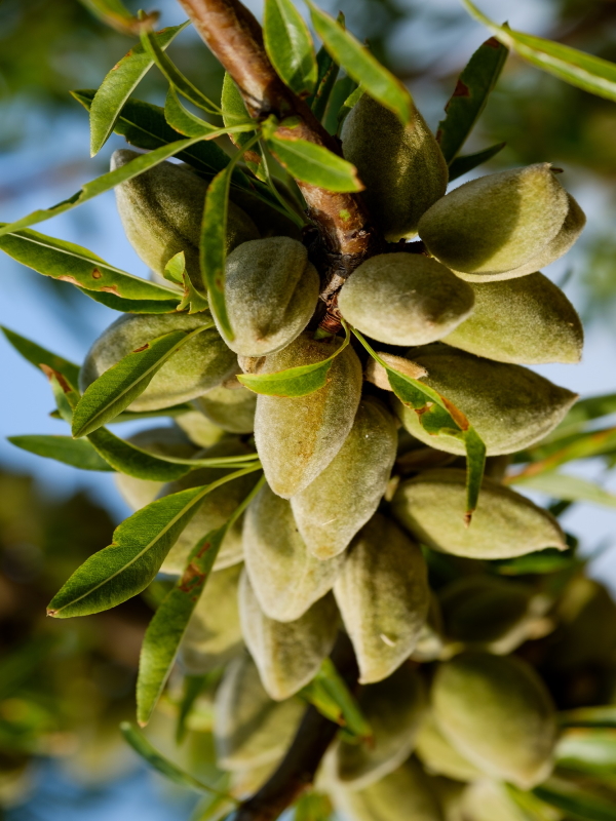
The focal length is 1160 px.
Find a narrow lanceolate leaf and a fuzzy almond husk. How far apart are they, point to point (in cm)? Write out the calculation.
Narrow lanceolate leaf: at (176, 618), depth: about 25.0 cm
Fuzzy almond husk: at (488, 523), depth: about 24.6 cm
Difference in the image plane: about 7.0 cm
Depth difference = 25.0 - 24.6 = 0.4 cm
Distance = sqrt(difference in the image plane^2 + depth difference^2) = sqrt(7.0^2 + 0.4^2) = 7.0 cm
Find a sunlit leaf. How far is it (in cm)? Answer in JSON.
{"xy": [122, 87], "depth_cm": 21.8}
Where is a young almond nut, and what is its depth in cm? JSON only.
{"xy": [489, 400], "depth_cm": 23.0}
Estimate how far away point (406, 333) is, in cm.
20.5
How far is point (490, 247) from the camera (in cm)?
21.6
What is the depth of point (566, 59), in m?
0.194
